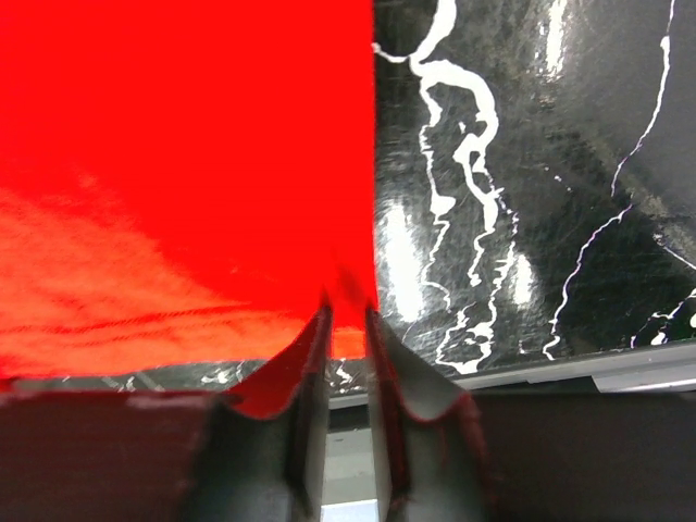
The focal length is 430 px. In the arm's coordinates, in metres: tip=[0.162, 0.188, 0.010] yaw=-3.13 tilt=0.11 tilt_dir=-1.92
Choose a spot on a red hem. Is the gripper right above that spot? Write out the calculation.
Red hem: at (348, 344)
Going straight down, the gripper lands at: (346, 311)
Gap right in the picture ~ 0.001 m
Gap up in the picture ~ -0.020 m
Picture right, in the arm's axes = (cos(yaw), sin(yaw)) = (cos(-3.13), sin(-3.13)) = (-1.000, -0.012)
Picture up, in the arm's axes = (-sin(yaw), cos(yaw)) = (0.012, -1.000)
Move = gap right * picture right + gap up * picture up = 0.001 * (-1.000, -0.012) + (-0.020) * (0.012, -1.000) = (-0.001, 0.020) m
Target = tip + move = (0.162, 0.188) + (-0.001, 0.020) = (0.161, 0.208) m
Distance to move = sqrt((-0.001)**2 + 0.020**2) = 0.02002 m
Lined up (within 0.02 m)? 0.02002 >= 0.02, so no
